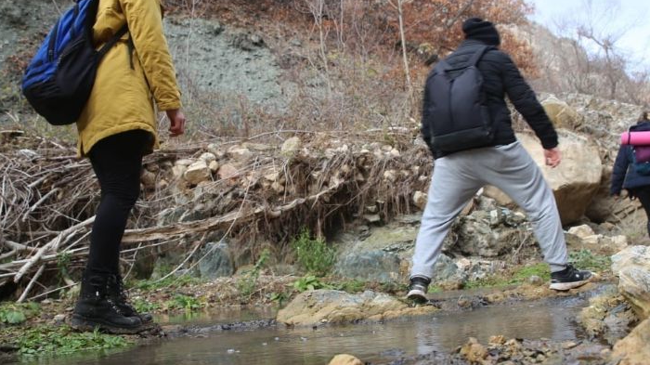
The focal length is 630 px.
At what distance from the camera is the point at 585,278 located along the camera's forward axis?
14.5 feet

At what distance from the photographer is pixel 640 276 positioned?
261 cm

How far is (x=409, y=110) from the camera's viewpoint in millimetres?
10439

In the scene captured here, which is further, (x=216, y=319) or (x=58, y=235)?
(x=58, y=235)

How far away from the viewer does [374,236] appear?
788cm

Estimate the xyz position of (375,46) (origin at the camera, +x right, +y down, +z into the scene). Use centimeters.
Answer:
(129, -343, 1579)

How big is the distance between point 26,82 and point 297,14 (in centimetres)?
1741

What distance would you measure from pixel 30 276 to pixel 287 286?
2.54 meters

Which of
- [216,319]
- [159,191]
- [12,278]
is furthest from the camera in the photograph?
[159,191]

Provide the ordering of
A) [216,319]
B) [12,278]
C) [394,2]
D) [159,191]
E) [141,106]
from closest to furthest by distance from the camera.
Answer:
[141,106]
[216,319]
[12,278]
[159,191]
[394,2]

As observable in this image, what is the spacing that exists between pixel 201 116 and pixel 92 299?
7.64m

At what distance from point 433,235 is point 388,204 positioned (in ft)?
12.3

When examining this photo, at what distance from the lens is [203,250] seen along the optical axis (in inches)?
286

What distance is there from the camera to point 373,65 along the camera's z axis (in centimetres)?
1407

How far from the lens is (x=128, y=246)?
22.9 feet

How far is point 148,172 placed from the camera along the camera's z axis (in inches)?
327

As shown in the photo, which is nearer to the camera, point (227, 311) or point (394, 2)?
point (227, 311)

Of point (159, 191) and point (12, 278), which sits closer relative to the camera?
point (12, 278)

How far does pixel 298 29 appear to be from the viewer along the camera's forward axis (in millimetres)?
19465

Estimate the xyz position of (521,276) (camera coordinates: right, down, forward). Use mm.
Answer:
(1936, 924, 6108)

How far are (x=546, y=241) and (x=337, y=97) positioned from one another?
25.0 feet

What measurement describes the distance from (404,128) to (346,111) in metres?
1.56

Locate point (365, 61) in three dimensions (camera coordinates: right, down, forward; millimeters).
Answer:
(926, -2751, 14235)
